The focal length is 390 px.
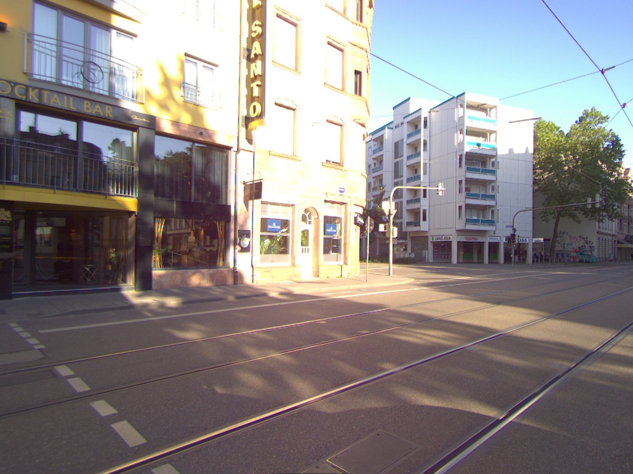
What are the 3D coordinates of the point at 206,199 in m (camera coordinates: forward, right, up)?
(14.08, -4.00, 1.32)

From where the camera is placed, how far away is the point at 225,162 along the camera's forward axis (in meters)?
14.6

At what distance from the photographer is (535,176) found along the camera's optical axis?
53.3m

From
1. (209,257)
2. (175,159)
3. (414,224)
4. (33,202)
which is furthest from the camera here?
(414,224)

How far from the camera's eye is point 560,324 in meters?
7.63

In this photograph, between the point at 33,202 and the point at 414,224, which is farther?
the point at 414,224

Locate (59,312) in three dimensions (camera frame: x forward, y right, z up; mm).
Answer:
(8472, -5639, -1599)

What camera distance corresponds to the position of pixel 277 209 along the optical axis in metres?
16.4

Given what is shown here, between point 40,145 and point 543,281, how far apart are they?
65.4ft

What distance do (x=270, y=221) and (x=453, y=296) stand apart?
7794mm

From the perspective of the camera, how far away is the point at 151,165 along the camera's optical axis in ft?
41.7

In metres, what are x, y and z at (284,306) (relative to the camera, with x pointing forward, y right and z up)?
(9.67, -0.80, -1.66)

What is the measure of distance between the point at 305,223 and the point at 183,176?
608cm

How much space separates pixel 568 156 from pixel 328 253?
1789 inches

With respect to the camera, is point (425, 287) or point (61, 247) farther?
point (61, 247)

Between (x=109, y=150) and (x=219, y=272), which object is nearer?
(x=109, y=150)

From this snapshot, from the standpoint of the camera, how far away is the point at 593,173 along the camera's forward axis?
49.2 metres

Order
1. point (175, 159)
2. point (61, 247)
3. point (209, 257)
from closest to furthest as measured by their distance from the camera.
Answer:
1. point (175, 159)
2. point (209, 257)
3. point (61, 247)

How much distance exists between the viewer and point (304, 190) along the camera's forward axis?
56.1 feet

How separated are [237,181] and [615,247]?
81.4 m

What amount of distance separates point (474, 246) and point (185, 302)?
47.1 metres

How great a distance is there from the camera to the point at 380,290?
13187mm

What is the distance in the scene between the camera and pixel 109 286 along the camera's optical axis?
1150cm
